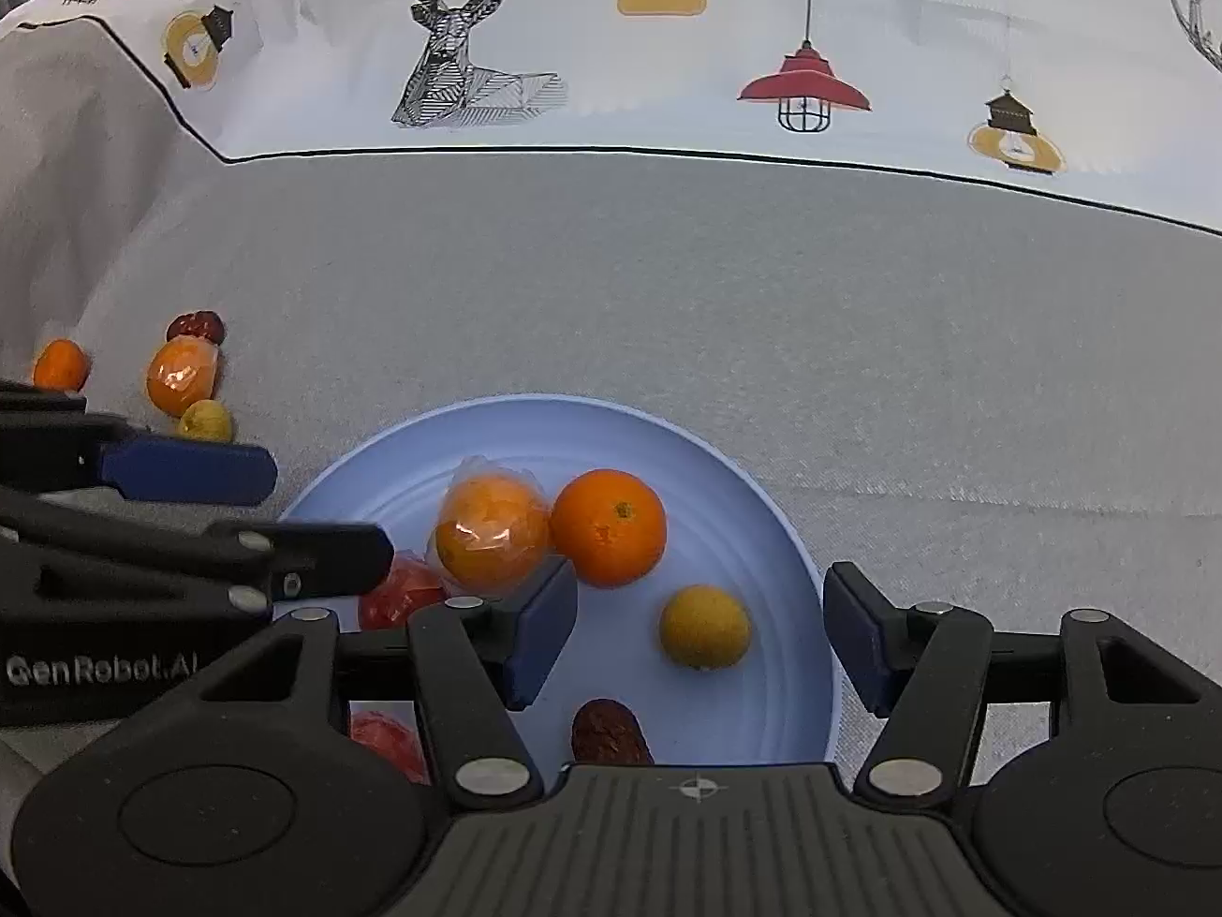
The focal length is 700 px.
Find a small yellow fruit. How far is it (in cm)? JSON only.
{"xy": [705, 627], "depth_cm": 20.3}
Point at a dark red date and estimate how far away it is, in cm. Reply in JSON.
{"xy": [611, 732], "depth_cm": 18.4}
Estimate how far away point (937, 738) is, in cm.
6.3
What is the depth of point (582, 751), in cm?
18.1
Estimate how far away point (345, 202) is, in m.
0.368
